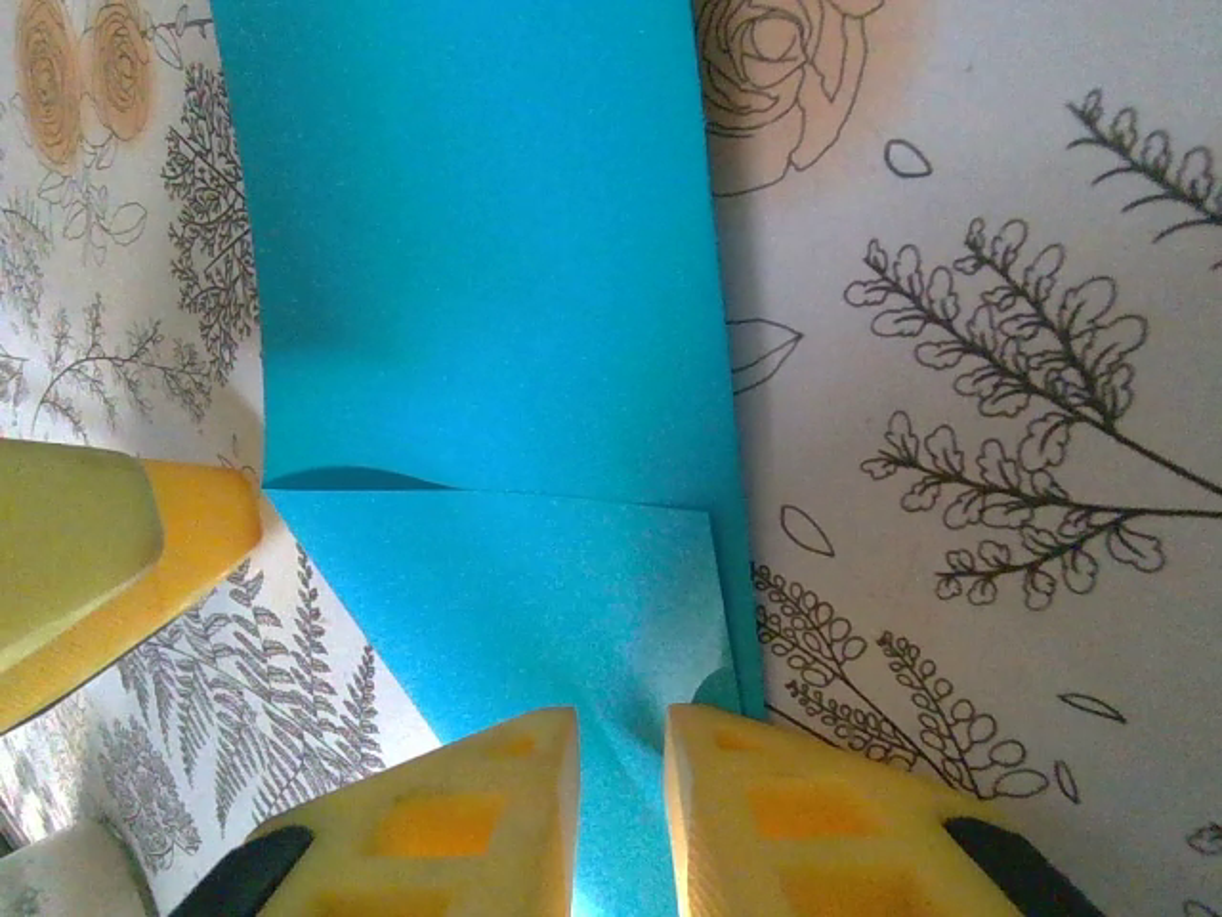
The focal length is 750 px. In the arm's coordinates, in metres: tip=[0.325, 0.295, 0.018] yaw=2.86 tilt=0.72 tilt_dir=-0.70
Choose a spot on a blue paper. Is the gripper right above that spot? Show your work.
Blue paper: at (506, 606)
Going straight down, the gripper lands at: (640, 731)
Gap right in the image ≈ -0.023 m
Gap up in the image ≈ 0.012 m
Image right, in the arm's axes = (cos(yaw), sin(yaw)) = (cos(2.86), sin(2.86)) = (-0.961, 0.278)
Image up, in the arm's axes = (-sin(yaw), cos(yaw)) = (-0.278, -0.961)
Move = gap right × image right + gap up × image up = -0.023 × (-0.961, 0.278) + 0.012 × (-0.278, -0.961) = (0.019, -0.018) m
Target = tip + move = (0.325, 0.295) + (0.019, -0.018) = (0.344, 0.277) m
Length of the move = √(0.019² + (-0.018)²) = 0.026 m
Lined up (within 0.02 m)? 0.026 ≥ 0.02, so no
